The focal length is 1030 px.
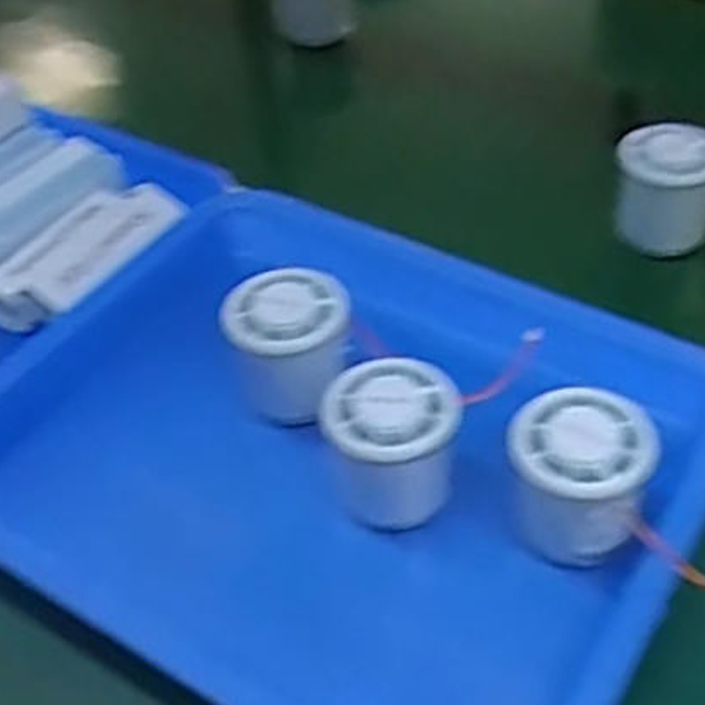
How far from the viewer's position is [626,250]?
618 millimetres

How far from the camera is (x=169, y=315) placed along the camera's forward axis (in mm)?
570

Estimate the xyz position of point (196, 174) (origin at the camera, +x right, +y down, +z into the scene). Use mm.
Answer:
(-93, -106, 620)

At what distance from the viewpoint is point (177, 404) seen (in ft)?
1.875

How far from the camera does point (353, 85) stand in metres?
0.855

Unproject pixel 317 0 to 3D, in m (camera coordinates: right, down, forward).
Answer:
(-0.026, -0.264, 0.774)

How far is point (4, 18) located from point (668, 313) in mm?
881

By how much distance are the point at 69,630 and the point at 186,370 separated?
0.567ft

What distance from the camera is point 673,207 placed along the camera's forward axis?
1.932 ft

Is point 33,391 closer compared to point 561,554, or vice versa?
point 561,554

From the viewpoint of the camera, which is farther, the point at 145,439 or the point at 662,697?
the point at 145,439

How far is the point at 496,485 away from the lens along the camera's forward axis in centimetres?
48.5

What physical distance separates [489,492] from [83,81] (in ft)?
3.609

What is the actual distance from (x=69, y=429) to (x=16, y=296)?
0.085m

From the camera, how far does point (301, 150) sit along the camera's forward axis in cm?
99.8

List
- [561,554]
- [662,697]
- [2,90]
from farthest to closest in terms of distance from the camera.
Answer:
1. [2,90]
2. [561,554]
3. [662,697]

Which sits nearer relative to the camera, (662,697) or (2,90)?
(662,697)

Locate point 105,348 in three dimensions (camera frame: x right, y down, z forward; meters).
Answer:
(-0.131, -0.002, 0.554)

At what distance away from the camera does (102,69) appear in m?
1.425

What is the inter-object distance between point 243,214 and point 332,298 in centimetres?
12.4

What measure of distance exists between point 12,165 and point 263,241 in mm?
178

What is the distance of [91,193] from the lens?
628 mm

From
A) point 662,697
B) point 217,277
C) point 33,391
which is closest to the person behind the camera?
point 662,697
